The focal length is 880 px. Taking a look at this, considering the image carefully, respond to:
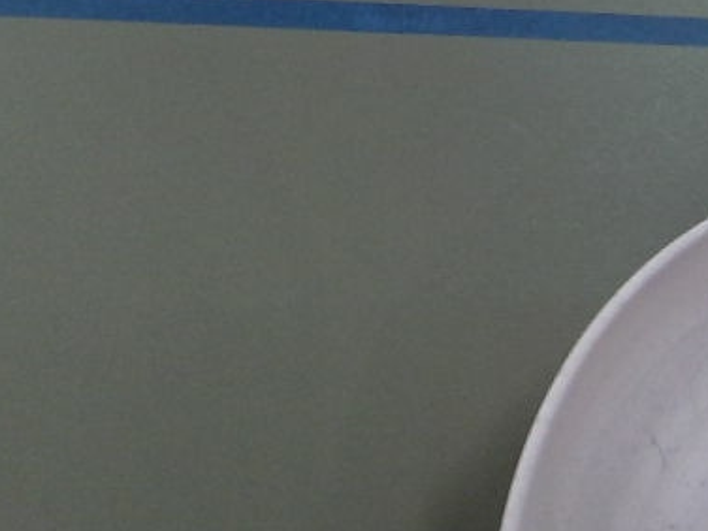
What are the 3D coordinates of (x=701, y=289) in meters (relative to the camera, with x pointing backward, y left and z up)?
(-0.188, -0.077, -0.005)

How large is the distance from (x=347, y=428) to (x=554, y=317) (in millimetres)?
56

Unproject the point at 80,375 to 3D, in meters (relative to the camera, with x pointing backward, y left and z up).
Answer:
(-0.198, 0.059, -0.024)

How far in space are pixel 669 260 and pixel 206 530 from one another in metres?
0.112

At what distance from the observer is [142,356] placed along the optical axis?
20.0cm

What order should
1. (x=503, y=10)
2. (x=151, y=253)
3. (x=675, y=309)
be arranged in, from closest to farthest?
1. (x=675, y=309)
2. (x=151, y=253)
3. (x=503, y=10)

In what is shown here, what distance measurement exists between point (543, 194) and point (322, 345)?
6.8cm

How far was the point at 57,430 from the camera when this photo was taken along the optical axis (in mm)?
194

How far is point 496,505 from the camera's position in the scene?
19.2cm

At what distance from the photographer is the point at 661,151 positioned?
0.741 ft

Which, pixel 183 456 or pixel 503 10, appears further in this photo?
pixel 503 10

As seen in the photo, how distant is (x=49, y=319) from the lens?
0.203 metres

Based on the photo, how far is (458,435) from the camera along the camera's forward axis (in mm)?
197

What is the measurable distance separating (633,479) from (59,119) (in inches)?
6.27

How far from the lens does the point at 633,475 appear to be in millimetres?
187

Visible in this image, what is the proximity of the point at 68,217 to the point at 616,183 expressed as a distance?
0.443ft

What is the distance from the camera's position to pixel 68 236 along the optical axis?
0.688 ft

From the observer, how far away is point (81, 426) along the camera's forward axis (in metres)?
0.195

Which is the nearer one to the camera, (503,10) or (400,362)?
(400,362)

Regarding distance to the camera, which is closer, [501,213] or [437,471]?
[437,471]

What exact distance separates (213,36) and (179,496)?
0.380ft

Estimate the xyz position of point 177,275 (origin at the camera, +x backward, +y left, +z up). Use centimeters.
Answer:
(-20.7, 4.0, -0.2)

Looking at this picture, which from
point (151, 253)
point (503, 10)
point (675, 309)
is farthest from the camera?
point (503, 10)
